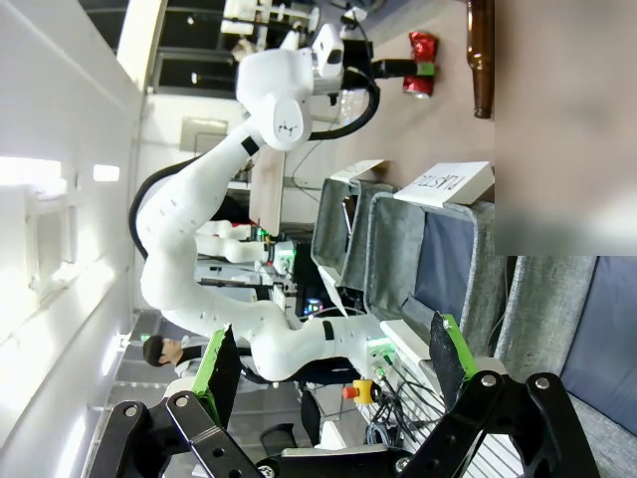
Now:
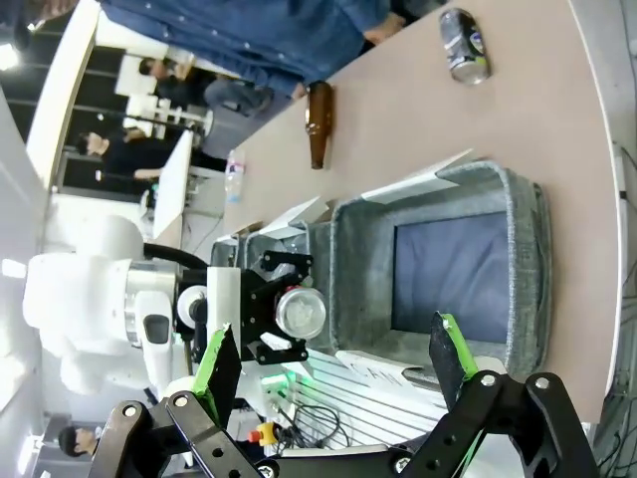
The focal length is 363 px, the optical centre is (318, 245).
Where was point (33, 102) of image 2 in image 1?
[122, 8]
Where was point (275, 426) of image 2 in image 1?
[373, 386]
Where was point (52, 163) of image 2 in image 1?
[146, 65]
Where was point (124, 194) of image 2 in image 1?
[223, 91]
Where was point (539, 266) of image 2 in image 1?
out of view
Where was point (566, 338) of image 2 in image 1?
out of view
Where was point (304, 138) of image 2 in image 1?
[456, 66]
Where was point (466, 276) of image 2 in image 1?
out of view
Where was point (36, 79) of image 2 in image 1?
out of view
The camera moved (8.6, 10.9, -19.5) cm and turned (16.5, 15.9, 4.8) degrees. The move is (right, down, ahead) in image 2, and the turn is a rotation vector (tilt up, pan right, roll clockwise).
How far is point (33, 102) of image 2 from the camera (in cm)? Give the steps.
In image 1: (122, 8)
Lens distortion: too large to triangulate
Depth: about 385.6 cm
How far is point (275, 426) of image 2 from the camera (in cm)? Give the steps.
In image 1: (373, 386)
Lens distortion: too large to triangulate
Depth: about 107.1 cm
